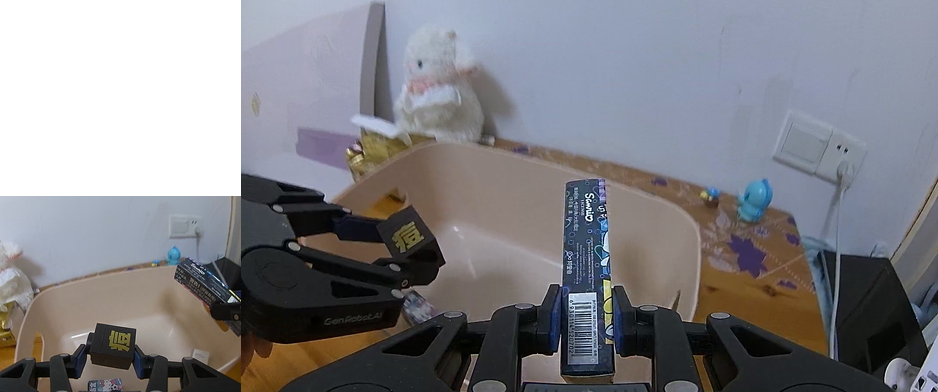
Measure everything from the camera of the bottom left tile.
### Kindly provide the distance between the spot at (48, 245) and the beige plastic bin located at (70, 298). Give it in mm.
263 millimetres.

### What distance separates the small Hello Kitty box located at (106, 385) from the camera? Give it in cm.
19.9 centimetres.

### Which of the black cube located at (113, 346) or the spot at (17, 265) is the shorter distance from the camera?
The black cube located at (113, 346).

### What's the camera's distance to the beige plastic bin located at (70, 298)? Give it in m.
0.266 metres.

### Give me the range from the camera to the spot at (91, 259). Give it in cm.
50.8 centimetres.

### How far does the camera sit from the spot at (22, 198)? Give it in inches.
12.8 inches.

